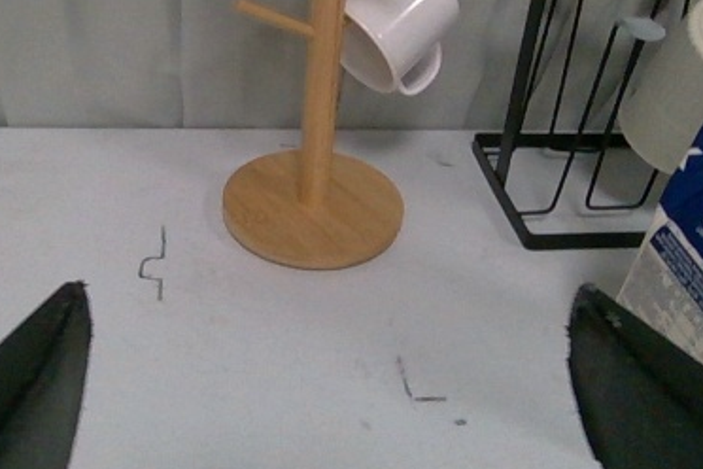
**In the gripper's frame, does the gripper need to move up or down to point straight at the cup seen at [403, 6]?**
Down

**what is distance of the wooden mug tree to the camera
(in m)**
Around 0.522 m

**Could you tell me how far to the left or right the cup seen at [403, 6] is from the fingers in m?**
0.088 m to the right

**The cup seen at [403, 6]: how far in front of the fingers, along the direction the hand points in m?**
Around 0.361 m

